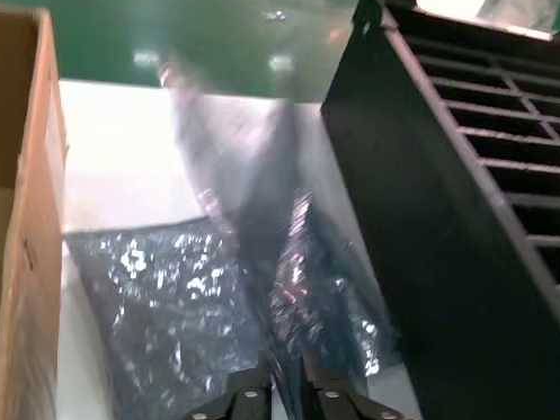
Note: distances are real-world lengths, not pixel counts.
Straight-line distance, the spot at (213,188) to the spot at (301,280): 128 mm.
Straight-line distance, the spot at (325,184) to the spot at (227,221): 125 mm.
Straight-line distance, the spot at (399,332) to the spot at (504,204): 139 mm.
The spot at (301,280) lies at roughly 362 mm from the camera.
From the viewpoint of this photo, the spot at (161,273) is 335 mm away.
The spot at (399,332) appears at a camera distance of 358 mm.
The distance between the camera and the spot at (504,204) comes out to 274 mm.
